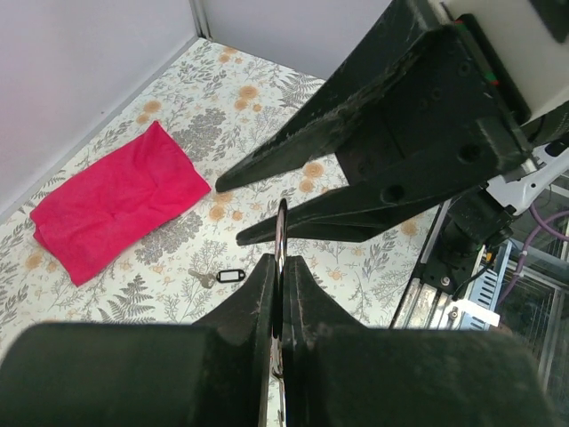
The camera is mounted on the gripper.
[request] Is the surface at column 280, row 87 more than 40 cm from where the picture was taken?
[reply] yes
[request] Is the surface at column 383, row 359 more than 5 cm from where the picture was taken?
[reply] no
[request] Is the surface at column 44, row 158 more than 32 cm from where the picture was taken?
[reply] yes
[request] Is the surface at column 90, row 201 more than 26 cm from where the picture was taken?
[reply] yes
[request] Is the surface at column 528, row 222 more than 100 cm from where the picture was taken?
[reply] no
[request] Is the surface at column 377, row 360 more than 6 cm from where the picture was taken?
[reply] no
